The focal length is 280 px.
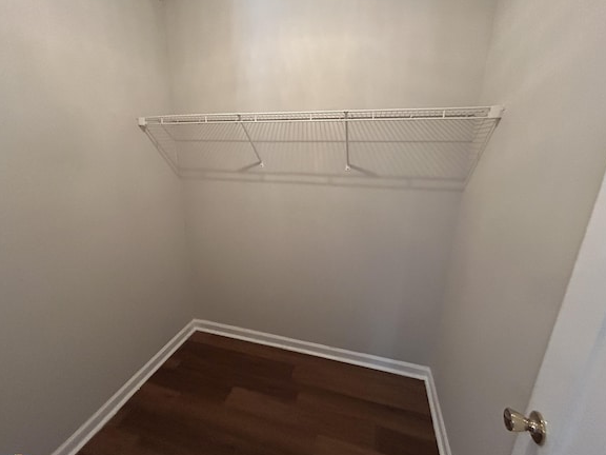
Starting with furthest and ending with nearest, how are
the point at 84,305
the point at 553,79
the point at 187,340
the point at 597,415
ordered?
the point at 187,340 → the point at 84,305 → the point at 553,79 → the point at 597,415

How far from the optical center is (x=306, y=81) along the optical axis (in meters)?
1.55

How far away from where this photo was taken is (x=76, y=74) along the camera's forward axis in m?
1.24

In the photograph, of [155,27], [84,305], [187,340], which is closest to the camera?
[84,305]

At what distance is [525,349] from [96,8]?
2.16 meters

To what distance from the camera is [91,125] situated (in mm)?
1336

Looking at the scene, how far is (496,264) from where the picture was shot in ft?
3.44

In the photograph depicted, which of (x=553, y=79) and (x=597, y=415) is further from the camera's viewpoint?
(x=553, y=79)

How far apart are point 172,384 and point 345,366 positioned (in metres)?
1.16

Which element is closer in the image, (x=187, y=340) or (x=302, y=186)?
(x=302, y=186)

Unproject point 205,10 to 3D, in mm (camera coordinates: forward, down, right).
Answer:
(1598, -1247, -561)

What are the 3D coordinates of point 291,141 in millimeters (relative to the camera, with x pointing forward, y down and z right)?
(1674, -509, -69)

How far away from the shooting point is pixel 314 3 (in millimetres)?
1450

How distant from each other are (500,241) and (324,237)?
94 centimetres

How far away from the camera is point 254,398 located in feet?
5.64

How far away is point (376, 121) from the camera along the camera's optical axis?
154cm

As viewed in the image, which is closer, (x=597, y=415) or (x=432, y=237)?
(x=597, y=415)

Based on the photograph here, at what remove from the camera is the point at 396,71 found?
1.44m

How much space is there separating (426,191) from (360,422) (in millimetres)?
1332

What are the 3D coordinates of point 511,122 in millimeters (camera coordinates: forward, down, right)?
(1032, -372, 738)

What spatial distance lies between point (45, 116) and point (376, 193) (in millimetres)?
1597

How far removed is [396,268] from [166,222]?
1.51 metres

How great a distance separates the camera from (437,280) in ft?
5.56
